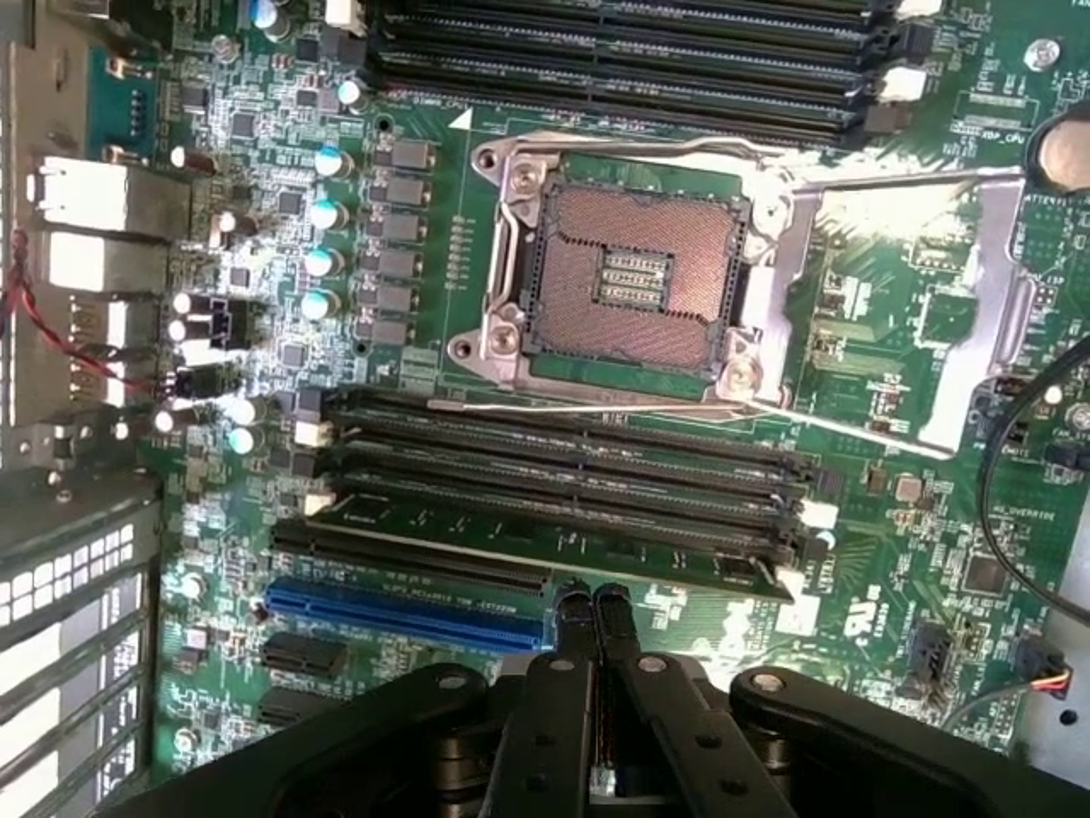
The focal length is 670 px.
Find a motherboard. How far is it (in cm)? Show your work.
Position in the image: (668, 299)
Edges: (172, 390), (1021, 390)
Size in the image = 1021 − 172 = 849 px
Physical size ≈ 24.0 cm
Distance from the camera = focal length × physical size ÷ size in the image = 670 × 24.0 ÷ 849 = 18.9 cm
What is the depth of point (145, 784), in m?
0.24
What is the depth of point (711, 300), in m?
0.19
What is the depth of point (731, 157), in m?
0.19
